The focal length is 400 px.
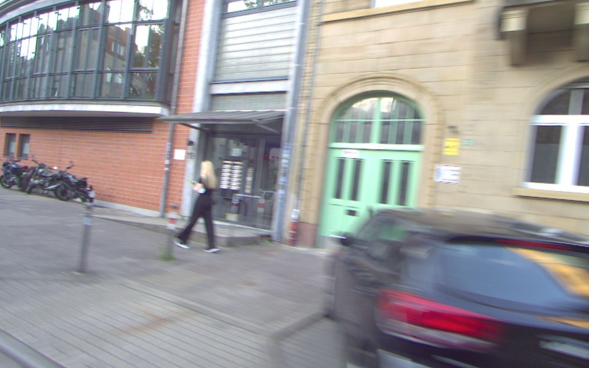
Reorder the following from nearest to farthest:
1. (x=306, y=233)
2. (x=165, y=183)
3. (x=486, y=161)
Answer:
(x=486, y=161) < (x=306, y=233) < (x=165, y=183)

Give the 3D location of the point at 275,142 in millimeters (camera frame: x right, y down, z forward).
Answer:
(-508, -1064, 10836)

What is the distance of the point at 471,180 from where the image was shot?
24.5ft

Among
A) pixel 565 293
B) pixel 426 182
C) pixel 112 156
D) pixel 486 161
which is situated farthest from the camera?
pixel 112 156

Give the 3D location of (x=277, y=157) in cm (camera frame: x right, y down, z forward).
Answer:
(-54, -80, 1286)

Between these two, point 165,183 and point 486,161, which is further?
point 165,183

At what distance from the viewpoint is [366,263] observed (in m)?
3.11

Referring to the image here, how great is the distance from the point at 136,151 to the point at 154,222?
3.89 metres

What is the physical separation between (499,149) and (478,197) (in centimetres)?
91

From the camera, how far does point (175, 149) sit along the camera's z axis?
40.9 feet

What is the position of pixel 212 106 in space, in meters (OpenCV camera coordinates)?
(-2.49, -2.26, 12.29)

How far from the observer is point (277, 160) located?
42.4 ft

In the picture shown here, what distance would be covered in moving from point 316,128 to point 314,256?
120 inches

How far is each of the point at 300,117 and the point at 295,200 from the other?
199 centimetres

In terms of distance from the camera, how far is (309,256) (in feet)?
28.4

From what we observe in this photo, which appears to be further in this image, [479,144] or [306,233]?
[306,233]

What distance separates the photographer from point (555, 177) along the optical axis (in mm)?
7043

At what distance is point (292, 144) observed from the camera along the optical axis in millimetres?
10138

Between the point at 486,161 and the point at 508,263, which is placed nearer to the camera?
the point at 508,263

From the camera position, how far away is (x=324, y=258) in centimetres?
854

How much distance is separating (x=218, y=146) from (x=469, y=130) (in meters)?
7.73

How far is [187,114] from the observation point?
11687mm

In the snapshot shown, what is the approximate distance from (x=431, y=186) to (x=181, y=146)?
24.9 ft
